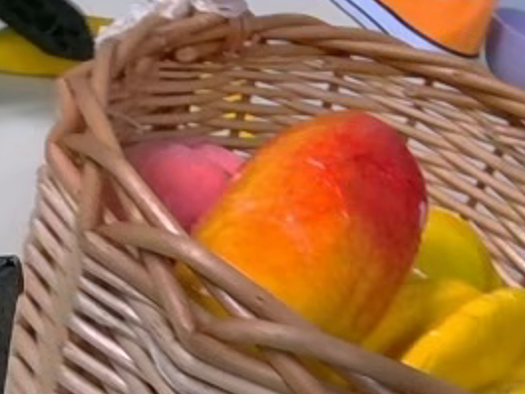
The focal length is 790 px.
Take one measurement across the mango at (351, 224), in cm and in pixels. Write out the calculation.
Actual size ≈ 5.0 cm
Edges: (254, 155), (411, 268)
Size in pixels = √((411 - 254)² + (268 - 155)²) = 193 px
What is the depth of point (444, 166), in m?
0.30
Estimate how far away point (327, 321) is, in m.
0.17
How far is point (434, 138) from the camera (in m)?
0.30
